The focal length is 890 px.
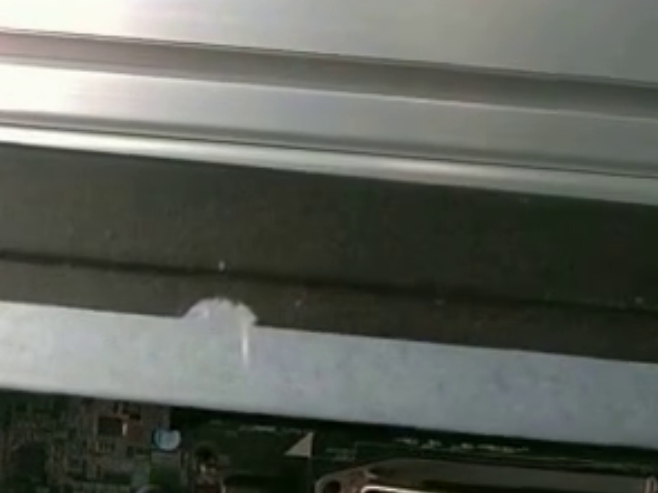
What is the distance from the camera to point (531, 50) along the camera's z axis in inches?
9.33

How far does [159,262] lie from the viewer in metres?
0.068

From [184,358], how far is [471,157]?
18.2 centimetres

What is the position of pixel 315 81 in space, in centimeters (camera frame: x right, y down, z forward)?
(-0.3, -4.5, 23.9)

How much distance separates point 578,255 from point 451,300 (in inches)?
0.41

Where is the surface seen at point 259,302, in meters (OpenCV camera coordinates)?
(-0.005, 0.004, 0.068)

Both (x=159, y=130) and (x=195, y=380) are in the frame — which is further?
(x=159, y=130)

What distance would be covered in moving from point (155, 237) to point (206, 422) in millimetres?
160

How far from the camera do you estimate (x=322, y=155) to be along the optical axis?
23.9 cm

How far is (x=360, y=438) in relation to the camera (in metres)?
0.218

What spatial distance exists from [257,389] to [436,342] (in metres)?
0.014

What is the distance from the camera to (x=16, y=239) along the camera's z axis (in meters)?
0.068

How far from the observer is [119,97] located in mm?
240

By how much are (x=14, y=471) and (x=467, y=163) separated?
141 mm

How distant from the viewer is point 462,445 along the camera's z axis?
21.8cm

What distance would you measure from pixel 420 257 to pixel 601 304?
0.57 inches

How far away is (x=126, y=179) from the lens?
68 mm

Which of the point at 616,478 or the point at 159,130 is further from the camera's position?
the point at 159,130

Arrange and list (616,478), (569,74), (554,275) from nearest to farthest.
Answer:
(554,275)
(616,478)
(569,74)

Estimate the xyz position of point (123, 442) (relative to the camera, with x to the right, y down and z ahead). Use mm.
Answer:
(-51, 49, 223)

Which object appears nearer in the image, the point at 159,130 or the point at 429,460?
the point at 429,460

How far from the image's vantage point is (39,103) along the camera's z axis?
239 mm

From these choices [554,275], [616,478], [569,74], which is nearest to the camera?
[554,275]
